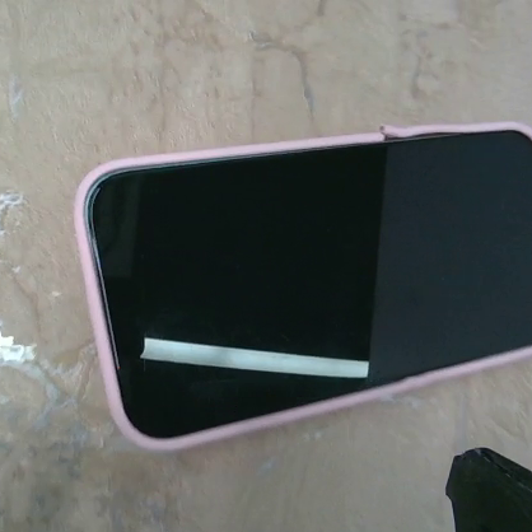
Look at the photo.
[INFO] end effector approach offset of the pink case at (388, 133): 3.4 inches.
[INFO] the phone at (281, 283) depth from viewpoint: 5.4 inches.
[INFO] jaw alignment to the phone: Right: 0.7 inches / up: 0.6 inches.
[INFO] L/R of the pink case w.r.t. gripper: Right.
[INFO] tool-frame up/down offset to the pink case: Up: 2.1 inches.
